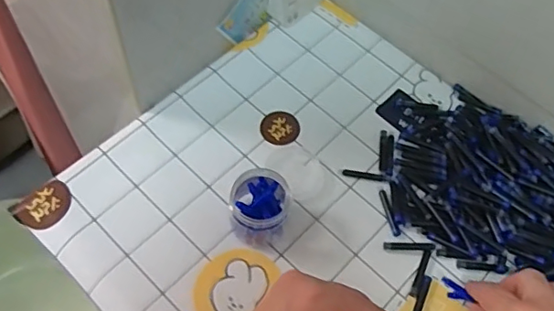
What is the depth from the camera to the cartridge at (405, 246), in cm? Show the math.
Opposite edges: (383, 246), (435, 247)
True span parallel to the image plane ≈ 4.8 cm
Apparent span = sqrt((435 - 383)^2 + (247 - 246)^2) = 52 px
Focal length ≈ 550 px
Depth = focal length * true span / apparent span = 550 * 4.8 / 52 = 50.8 cm
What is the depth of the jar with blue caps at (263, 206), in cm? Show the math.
Opposite edges: (258, 167), (258, 245)
True span parallel to the image plane ≈ 6.9 cm
Apparent span = 245 - 167 = 78 px
Depth = focal length * true span / apparent span = 550 * 6.9 / 78 = 48.7 cm
